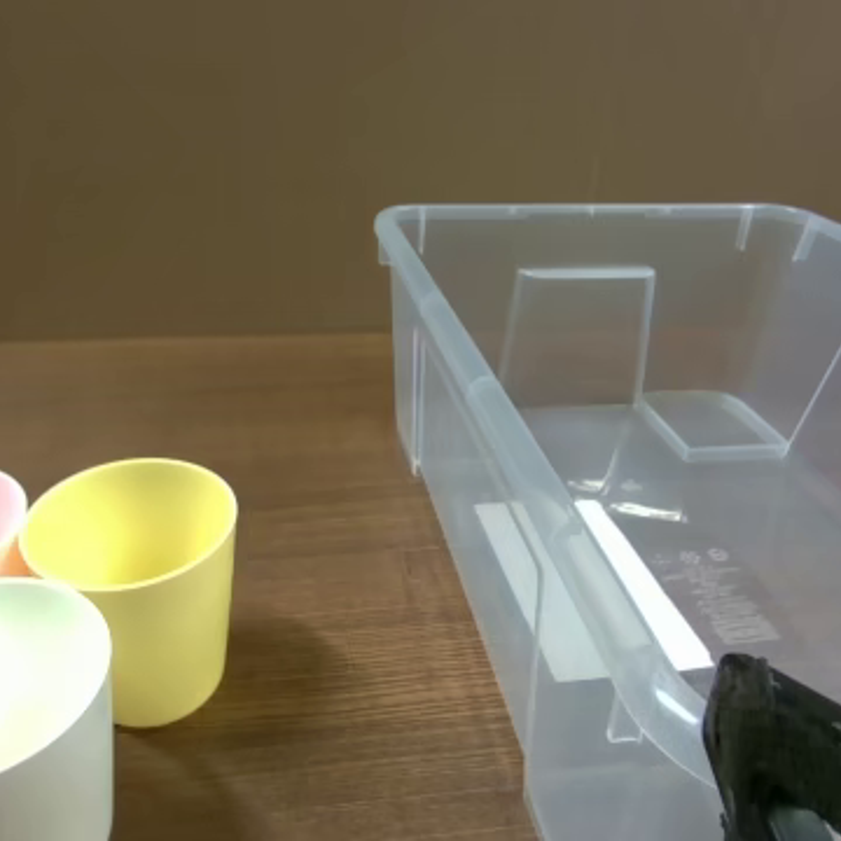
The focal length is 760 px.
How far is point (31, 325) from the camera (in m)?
0.590
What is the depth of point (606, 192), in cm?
58.6
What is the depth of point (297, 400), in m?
0.524
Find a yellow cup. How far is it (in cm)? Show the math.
Pixel: (129, 529)
Edge pixels: (96, 468), (217, 683)
Size in the image = sqrt((217 - 96)**2 + (683 - 468)**2) = 247 px
True size ~ 9.7 cm
Depth = focal length * true size / size in the image = 760 * 9.7 / 247 = 29.8 cm
